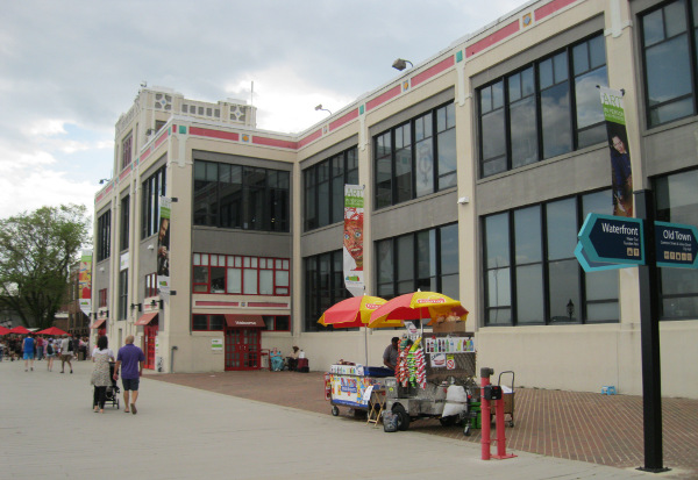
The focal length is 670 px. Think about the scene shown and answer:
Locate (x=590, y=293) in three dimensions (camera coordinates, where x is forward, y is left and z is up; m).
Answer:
(18.53, -6.67, -1.48)

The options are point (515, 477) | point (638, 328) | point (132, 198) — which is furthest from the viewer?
point (132, 198)

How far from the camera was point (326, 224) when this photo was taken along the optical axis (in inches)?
1278

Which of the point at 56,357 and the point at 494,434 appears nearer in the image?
the point at 494,434

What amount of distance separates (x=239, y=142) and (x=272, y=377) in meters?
12.6

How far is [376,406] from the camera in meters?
13.6

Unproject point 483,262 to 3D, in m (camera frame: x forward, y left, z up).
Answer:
(22.25, -4.46, -0.73)

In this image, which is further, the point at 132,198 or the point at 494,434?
the point at 132,198

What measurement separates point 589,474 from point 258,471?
4115 mm

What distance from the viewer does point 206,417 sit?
14383 mm

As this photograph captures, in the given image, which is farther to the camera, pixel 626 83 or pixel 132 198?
pixel 132 198

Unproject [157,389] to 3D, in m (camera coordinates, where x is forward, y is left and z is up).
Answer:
(21.91, 6.26, -4.91)

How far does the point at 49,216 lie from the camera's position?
62656mm

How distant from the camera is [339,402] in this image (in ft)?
47.3

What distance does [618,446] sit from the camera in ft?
33.2

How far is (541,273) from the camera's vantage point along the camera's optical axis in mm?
20000

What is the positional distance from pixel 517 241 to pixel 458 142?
4.41 metres

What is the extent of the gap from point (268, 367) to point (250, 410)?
702 inches

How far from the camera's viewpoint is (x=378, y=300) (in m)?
15.7

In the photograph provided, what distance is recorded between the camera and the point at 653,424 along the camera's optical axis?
27.3 ft

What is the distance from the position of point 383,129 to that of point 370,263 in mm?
5631

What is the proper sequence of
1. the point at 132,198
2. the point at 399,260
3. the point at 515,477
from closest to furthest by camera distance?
the point at 515,477 < the point at 399,260 < the point at 132,198

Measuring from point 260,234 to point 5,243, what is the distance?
36.9 meters
